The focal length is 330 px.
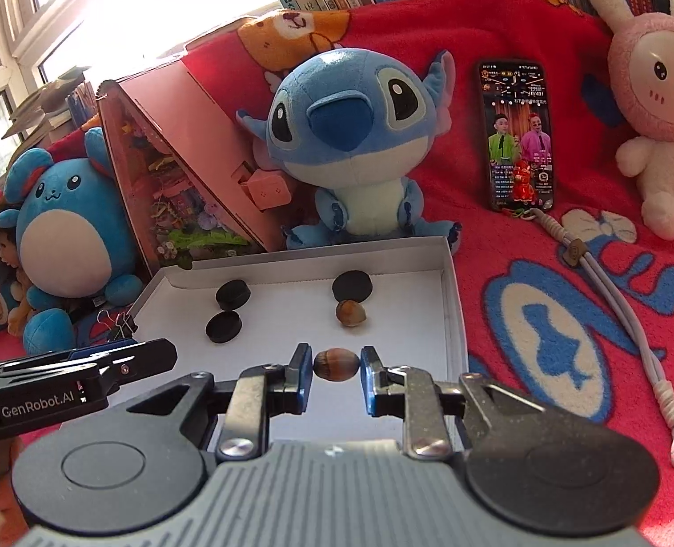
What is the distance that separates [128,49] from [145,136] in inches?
17.25

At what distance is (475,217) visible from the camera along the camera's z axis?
0.315 m

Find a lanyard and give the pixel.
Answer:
(621, 306)

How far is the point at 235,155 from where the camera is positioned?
31.5 cm

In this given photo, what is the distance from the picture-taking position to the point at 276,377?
9.7cm

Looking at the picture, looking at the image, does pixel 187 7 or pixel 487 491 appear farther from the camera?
pixel 187 7

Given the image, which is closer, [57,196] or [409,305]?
[409,305]

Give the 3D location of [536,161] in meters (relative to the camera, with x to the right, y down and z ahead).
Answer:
(0.209, -0.117, 0.287)

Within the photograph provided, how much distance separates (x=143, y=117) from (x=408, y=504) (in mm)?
306

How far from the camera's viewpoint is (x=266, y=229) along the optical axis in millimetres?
320

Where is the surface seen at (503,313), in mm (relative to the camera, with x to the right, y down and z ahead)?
(122, 29, 221)

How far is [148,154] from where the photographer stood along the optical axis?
278 mm

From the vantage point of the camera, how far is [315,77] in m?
0.216

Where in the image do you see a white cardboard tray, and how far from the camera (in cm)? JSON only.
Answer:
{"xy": [454, 309], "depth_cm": 20.5}

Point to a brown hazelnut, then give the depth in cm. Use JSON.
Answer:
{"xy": [351, 312], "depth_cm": 24.1}

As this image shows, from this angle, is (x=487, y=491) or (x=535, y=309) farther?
(x=535, y=309)

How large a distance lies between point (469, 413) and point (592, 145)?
36.9 centimetres

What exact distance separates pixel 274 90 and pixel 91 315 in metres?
0.372

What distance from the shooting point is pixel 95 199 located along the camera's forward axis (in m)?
0.299

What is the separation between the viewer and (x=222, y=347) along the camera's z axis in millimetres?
264
